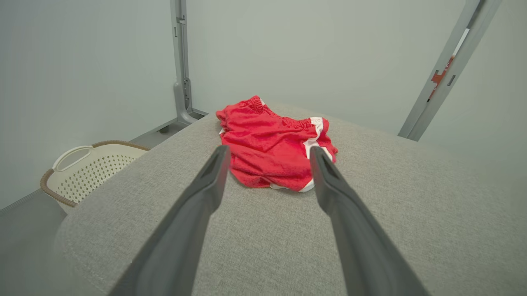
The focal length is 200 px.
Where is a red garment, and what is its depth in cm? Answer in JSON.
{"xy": [269, 140], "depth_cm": 30.9}
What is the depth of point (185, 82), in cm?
100.4
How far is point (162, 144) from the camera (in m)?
0.345
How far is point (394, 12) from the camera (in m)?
0.590
